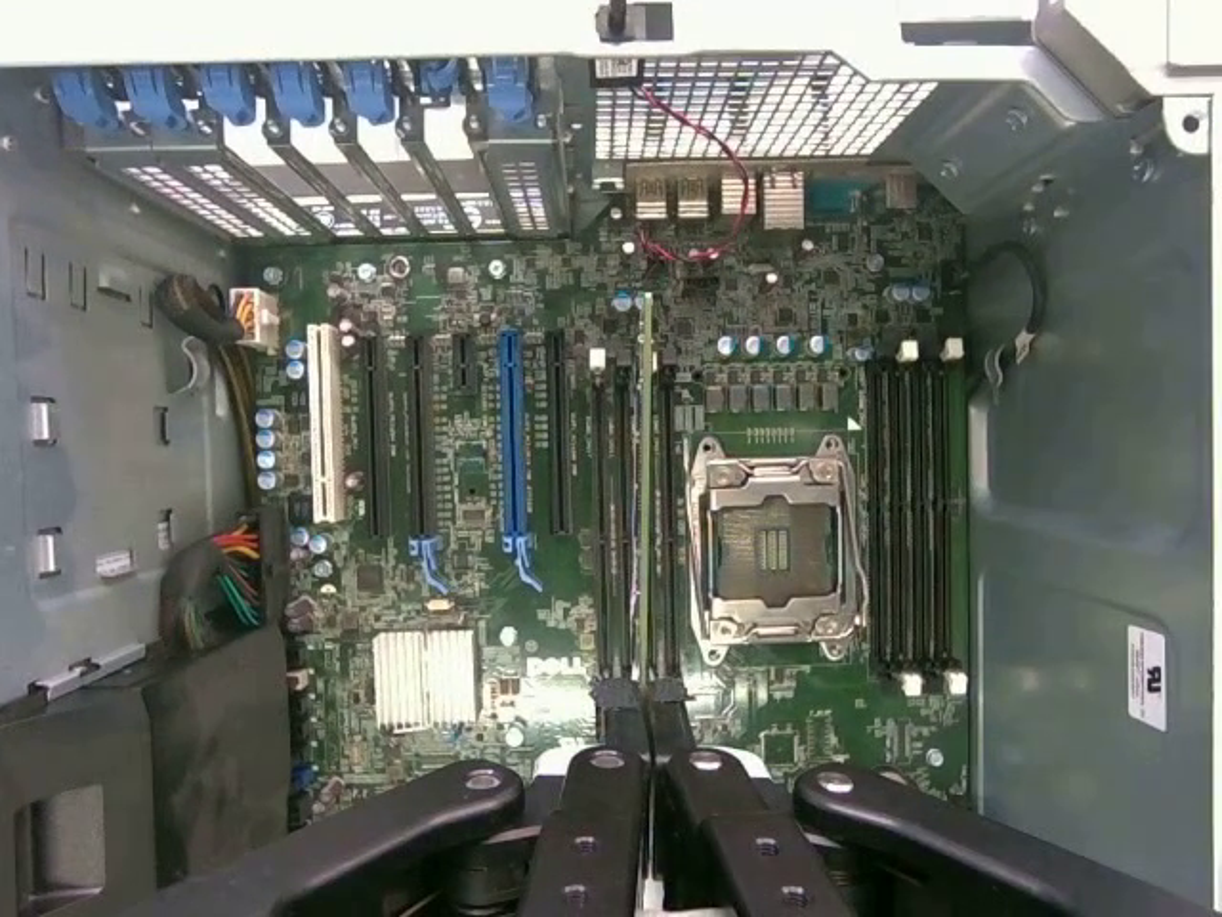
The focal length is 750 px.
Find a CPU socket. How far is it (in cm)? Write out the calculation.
Location: (778, 577)
Endpoints: (773, 458), (779, 642)
Size in the image = sqrt((779 - 773)**2 + (642 - 458)**2) = 184 px
Actual size ~ 8.3 cm
Distance from the camera = focal length * actual size / size in the image = 750 * 8.3 / 184 = 33.8 cm
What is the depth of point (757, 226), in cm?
32.4
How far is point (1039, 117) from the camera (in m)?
0.219
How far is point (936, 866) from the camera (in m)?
0.087
